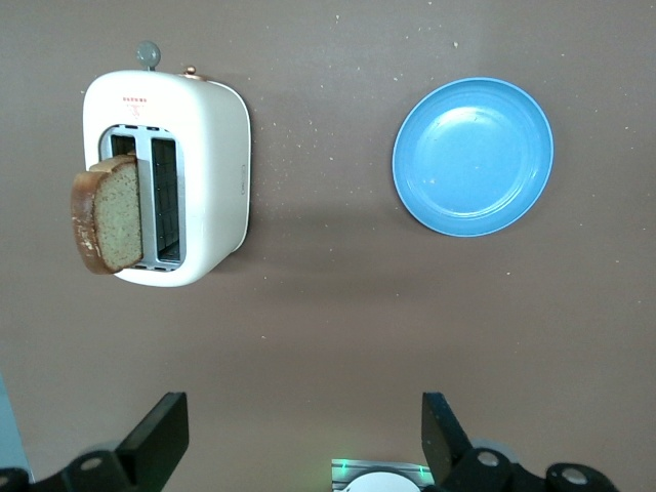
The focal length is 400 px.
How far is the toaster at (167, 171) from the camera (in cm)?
40.6
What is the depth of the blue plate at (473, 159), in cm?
49.8
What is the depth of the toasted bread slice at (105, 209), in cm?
36.8
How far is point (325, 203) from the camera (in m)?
0.554
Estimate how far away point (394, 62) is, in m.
0.494
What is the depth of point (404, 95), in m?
0.505
